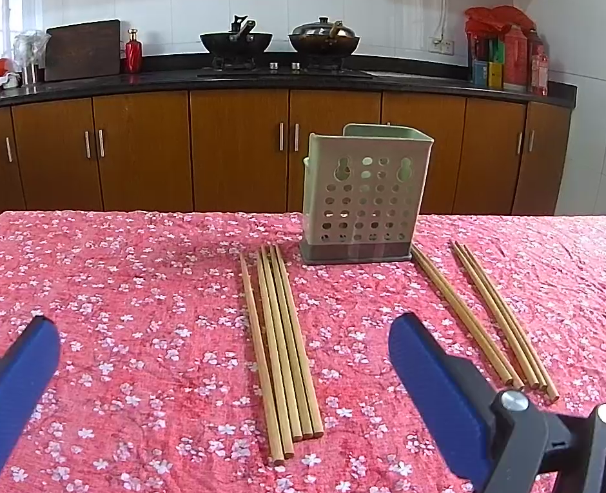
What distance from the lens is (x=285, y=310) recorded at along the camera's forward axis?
1.172 feet

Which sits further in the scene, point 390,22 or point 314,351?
point 390,22

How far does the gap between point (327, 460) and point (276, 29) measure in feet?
6.60

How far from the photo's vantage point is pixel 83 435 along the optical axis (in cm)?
20.8

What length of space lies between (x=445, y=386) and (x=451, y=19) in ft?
7.98

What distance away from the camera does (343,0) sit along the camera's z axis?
70.89 inches

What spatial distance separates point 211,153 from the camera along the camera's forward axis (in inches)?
58.06

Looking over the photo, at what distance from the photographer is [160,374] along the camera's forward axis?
274 mm

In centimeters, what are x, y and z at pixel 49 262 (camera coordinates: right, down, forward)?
(-28.8, 2.4, 39.0)

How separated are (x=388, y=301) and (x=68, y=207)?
1.52 meters

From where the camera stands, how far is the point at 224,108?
1.41 metres

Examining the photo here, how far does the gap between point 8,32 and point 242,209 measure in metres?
1.68

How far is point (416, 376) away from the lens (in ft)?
0.33

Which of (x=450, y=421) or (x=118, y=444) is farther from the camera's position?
(x=118, y=444)

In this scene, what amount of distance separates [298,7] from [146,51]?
2.706 feet

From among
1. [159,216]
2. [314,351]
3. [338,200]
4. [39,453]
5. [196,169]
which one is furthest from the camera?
[196,169]

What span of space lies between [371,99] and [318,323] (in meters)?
1.34

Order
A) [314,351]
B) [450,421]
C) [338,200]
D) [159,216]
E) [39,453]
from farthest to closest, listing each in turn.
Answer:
[159,216]
[338,200]
[314,351]
[39,453]
[450,421]

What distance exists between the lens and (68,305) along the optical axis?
0.33 meters

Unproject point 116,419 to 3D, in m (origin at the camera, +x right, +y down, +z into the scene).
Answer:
(-0.119, 0.120, 0.227)

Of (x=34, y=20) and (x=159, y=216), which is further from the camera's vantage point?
(x=34, y=20)

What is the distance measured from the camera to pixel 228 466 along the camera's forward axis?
0.21 meters

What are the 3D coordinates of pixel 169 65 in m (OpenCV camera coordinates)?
(-0.655, -0.916, 1.774)
